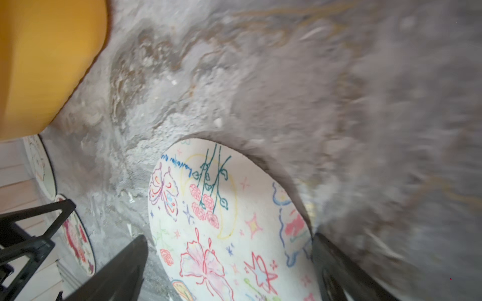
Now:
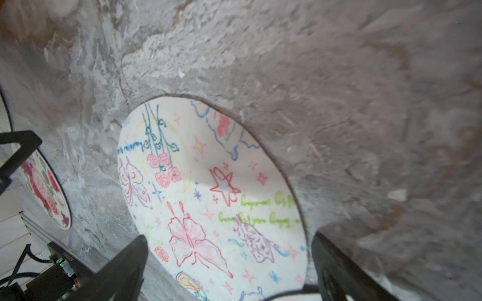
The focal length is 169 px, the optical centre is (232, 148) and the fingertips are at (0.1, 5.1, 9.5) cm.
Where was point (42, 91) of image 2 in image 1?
[78, 167]
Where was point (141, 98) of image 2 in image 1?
[139, 176]
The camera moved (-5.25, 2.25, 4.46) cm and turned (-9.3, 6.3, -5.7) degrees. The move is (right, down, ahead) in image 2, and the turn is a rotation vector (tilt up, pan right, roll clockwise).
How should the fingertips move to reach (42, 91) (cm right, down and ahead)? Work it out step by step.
Same point in image 1: (78, 167)
Lens distortion: small, but non-square pixels can throw off triangulation
Depth ≈ 19.1 cm
Right of the camera ≈ -21.6 cm
Down from the camera ≈ -6.0 cm
Offset = (right, down, depth) − fingertips = (-21.6, -6.0, 19.1) − (0.1, 5.1, 9.5) = (-21.7, -11.1, 9.6) cm
If I closed now, would that point be between the fingertips? no
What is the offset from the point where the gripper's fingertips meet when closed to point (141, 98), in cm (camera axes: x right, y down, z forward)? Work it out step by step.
Same point in image 1: (139, 176)
Lens distortion: small, but non-square pixels can throw off triangulation
Depth ≈ 12.3 cm
Right of the camera ≈ -6.6 cm
Down from the camera ≈ -3.4 cm
Offset = (right, down, depth) − fingertips = (-6.6, -3.4, 12.3) − (0.1, 5.1, 9.5) = (-6.7, -8.5, 2.8) cm
If I closed now, would that point be between the fingertips? no
